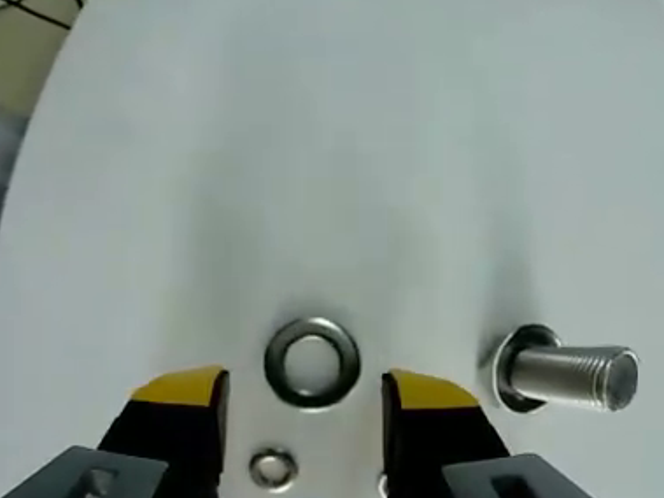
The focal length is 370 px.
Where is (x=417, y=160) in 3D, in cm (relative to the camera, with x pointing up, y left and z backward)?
(3.7, -3.8, -15.4)

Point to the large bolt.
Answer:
(565,376)

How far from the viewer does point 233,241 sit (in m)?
0.143

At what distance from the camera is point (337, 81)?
161 mm

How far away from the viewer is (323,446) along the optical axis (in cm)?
12.8

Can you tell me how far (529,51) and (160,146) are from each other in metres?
0.210

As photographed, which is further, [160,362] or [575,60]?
[575,60]

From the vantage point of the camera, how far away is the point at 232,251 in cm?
14.2

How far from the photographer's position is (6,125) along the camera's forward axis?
14.9cm

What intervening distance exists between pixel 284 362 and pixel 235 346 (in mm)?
19

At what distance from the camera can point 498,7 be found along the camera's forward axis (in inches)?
7.13

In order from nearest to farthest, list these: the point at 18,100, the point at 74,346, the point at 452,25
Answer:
the point at 74,346 < the point at 452,25 < the point at 18,100

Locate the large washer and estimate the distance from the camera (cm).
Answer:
(310, 365), 13.4 cm

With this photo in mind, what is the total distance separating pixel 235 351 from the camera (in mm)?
134

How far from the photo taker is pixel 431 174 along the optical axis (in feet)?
0.502

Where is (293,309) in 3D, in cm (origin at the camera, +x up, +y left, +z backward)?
(-2.3, 1.4, -13.9)

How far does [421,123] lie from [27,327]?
0.208 m

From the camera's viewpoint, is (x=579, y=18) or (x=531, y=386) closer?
(x=531, y=386)

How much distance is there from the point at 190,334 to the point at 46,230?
9.0 centimetres
